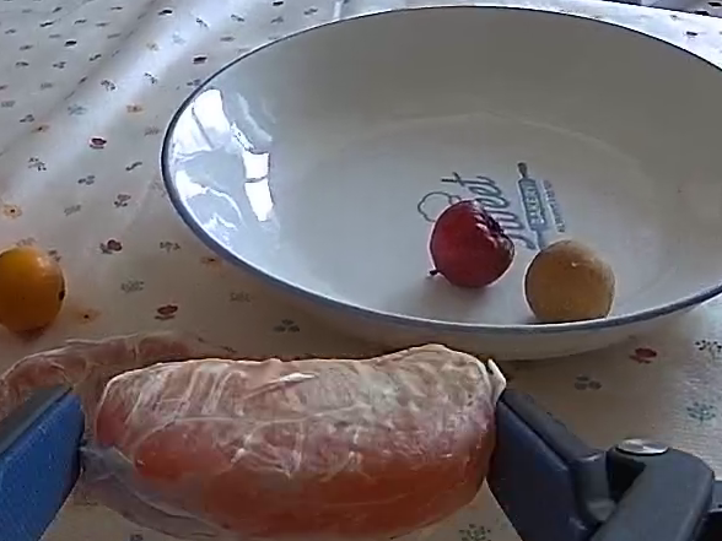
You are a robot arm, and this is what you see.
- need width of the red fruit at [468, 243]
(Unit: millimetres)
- 25 millimetres.
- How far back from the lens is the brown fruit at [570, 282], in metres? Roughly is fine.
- 0.24 metres.
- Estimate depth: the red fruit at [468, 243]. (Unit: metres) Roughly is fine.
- 0.26 metres.
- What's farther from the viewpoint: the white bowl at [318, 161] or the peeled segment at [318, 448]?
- The white bowl.
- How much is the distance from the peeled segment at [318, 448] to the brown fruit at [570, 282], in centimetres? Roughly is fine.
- 13 centimetres.
